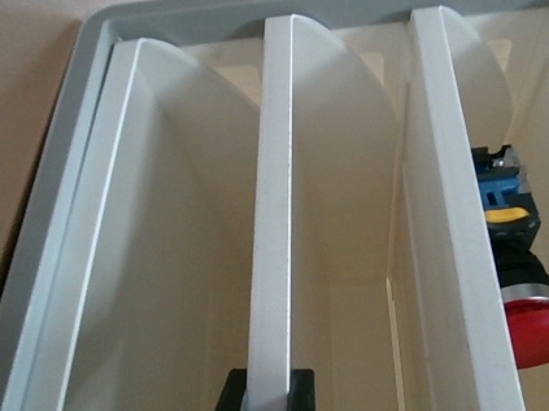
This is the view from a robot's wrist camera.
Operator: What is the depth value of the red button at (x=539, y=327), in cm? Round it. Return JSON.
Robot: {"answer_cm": 15}
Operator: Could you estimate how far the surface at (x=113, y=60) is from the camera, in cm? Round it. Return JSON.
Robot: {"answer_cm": 22}
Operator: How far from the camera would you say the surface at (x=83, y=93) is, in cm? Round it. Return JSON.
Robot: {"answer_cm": 20}
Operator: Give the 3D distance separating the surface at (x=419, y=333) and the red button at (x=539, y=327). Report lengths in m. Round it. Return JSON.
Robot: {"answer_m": 0.09}
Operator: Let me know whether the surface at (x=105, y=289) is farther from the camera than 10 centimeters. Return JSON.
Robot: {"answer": true}
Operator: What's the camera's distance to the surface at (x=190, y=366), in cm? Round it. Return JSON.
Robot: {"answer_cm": 29}
